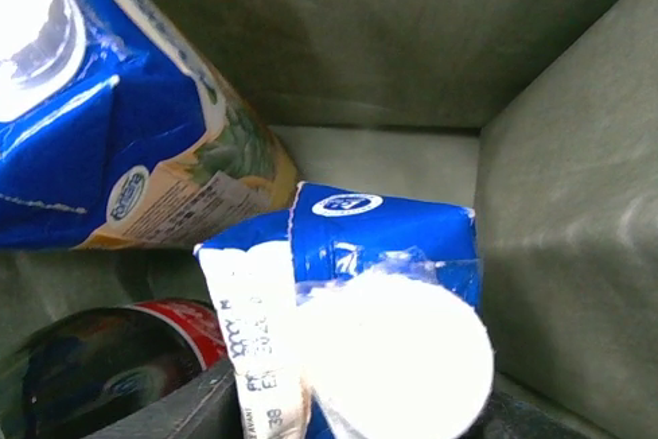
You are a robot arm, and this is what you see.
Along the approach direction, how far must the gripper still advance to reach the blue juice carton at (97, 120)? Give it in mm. 30 millimeters
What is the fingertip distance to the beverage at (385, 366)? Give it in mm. 62 millimeters
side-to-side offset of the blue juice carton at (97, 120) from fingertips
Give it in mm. 59 millimeters to the left
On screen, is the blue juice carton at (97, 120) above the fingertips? yes
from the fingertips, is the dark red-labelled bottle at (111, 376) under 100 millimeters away yes
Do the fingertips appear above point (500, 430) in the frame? yes
